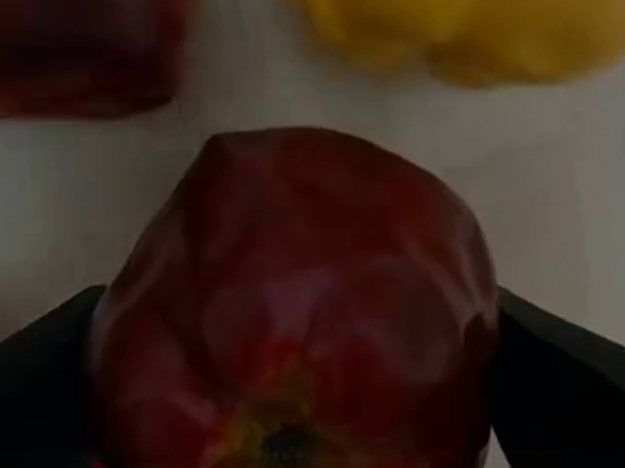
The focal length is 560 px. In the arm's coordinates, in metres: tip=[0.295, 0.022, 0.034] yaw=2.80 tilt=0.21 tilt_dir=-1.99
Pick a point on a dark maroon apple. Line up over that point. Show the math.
Dark maroon apple: pixel (293, 315)
Where the gripper would land: (294, 310)
Gap right in the image: about -0.004 m
Gap up in the image: about 0.011 m
Image right, in the arm's axes = (cos(yaw), sin(yaw)) = (cos(2.80), sin(2.80)) = (-0.942, 0.335)
Image up, in the arm's axes = (-sin(yaw), cos(yaw)) = (-0.335, -0.942)
Move = gap right * image right + gap up * image up = -0.004 * (-0.942, 0.335) + 0.011 * (-0.335, -0.942) = (0.000, -0.012) m
Goal = tip + move = (0.295, 0.022) + (0.000, -0.012) = (0.295, 0.010) m
Length of the move = sqrt(0.000^2 + (-0.012)^2) = 0.012 m
Lined up before the move (within 0.02 m)? 0.012 < 0.02, so yes
